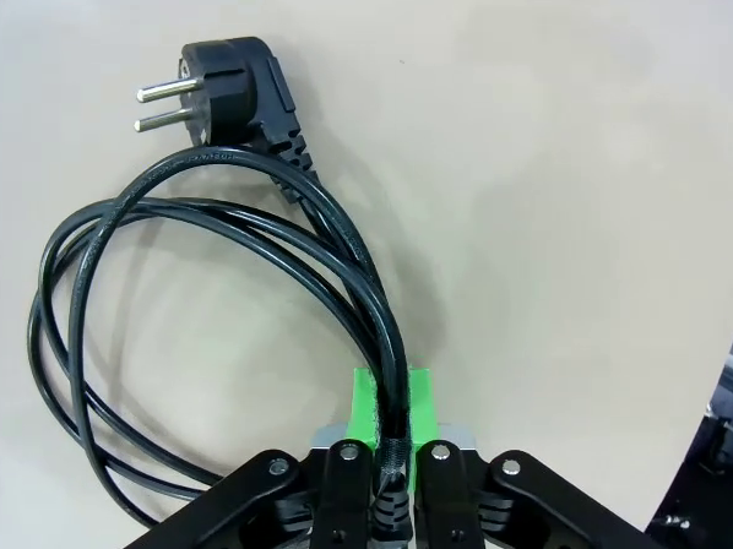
Distance of point column 348, row 38 relative to the round power plug at column 229, row 85, in inches? A rough figure will do.
=> About 2 in, straight-line.
At what distance from the camera does the round power plug at column 229, row 85 appear, in inches? A rough figure will do.
=> 5 in.
Find the distance between point column 259, row 201 and point column 41, row 134. I need it in inches. A rough figure will do.
=> They're about 4 in apart.
I'm wondering how far point column 65, row 440 is from point column 672, row 313. I need it in inches. A rough figure will do.
=> About 11 in apart.
Quick sanity check: point column 570, row 240 more than 11 in out from the camera? (Y/N)
=> N
how far is it point column 570, row 240 to point column 76, row 117
I need it in inches. A rough figure will do.
=> Estimated: 8 in.
